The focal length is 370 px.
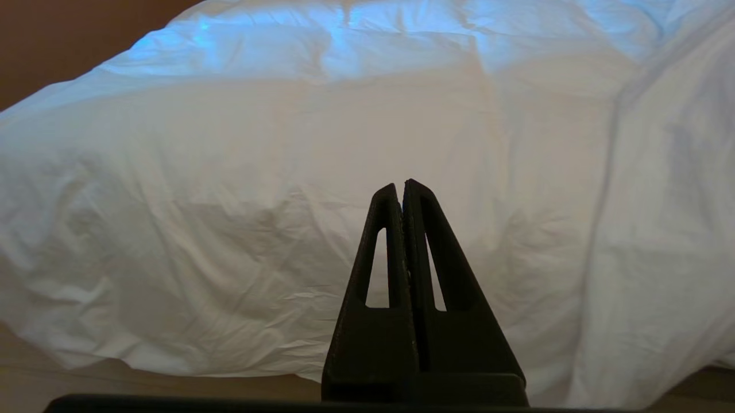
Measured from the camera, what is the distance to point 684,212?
431 millimetres

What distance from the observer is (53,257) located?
0.582 m

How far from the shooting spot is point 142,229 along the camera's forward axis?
0.543m

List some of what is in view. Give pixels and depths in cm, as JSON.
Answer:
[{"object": "duvet", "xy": [230, 201], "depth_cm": 51.9}]

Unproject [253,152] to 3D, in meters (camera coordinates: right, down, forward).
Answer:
(-0.166, -0.083, 0.542)

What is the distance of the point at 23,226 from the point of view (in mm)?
573

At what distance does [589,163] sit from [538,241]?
13.4cm

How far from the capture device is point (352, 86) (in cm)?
65.0

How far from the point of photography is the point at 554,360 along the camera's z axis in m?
0.481

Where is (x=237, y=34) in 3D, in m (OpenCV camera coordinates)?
(-0.289, -0.390, 0.823)

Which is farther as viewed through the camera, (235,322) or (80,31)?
(80,31)

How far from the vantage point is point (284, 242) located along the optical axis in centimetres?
51.7

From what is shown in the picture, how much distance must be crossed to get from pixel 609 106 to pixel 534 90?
11.9 cm

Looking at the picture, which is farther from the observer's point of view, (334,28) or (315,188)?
(334,28)

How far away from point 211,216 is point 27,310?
427mm

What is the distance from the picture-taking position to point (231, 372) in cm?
60.7

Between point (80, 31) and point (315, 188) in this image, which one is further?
point (80, 31)

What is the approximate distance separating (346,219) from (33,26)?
158.9cm
